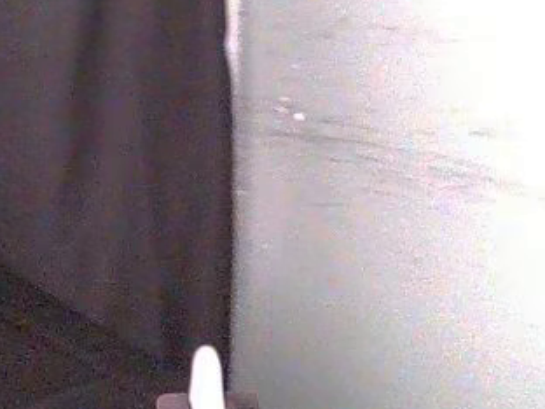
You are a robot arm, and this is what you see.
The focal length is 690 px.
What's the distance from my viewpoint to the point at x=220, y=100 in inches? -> Roughly 33.7 inches.
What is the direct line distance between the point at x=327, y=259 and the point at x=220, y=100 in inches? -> I get 9.2 inches.
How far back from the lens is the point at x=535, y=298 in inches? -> Close to 28.2 inches.
